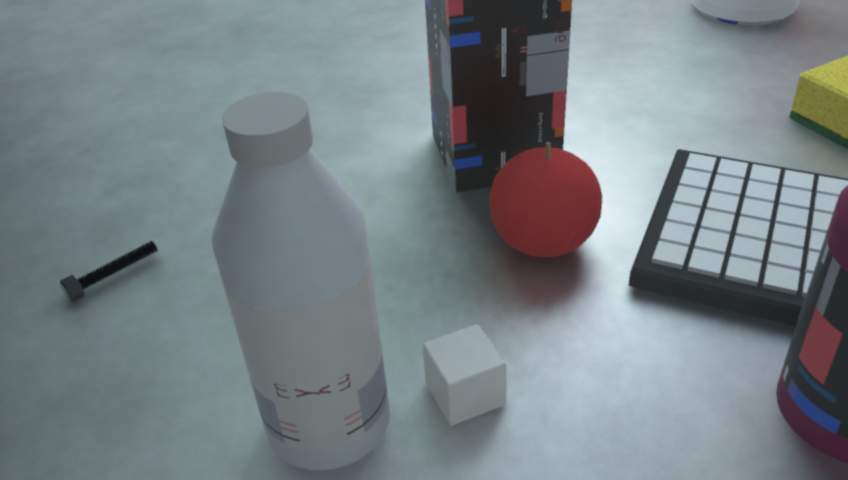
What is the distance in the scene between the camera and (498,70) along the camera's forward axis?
18.67 inches

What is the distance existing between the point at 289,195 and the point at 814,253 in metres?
0.30

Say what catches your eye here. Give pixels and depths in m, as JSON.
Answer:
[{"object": "bottle", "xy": [300, 288], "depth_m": 0.294}]

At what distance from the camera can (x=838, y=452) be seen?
0.35 m

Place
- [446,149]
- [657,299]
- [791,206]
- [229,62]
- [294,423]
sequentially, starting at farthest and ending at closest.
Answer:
[229,62], [446,149], [791,206], [657,299], [294,423]

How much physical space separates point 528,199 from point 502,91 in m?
0.09

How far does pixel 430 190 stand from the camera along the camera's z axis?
527 mm

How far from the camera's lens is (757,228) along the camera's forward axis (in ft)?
1.48

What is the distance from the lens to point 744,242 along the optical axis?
44.2 centimetres

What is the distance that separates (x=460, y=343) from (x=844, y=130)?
327 millimetres

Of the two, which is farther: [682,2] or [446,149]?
[682,2]

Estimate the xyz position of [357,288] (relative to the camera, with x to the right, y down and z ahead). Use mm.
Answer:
(-26, 19, 313)

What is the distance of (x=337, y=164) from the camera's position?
55.8 centimetres

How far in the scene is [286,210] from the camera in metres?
0.28

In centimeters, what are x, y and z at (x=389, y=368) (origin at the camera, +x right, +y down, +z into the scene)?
(-1.7, 6.5, 40.8)

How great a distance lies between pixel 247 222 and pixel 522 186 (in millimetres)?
189

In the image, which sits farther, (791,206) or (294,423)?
(791,206)

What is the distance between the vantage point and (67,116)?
2.080ft
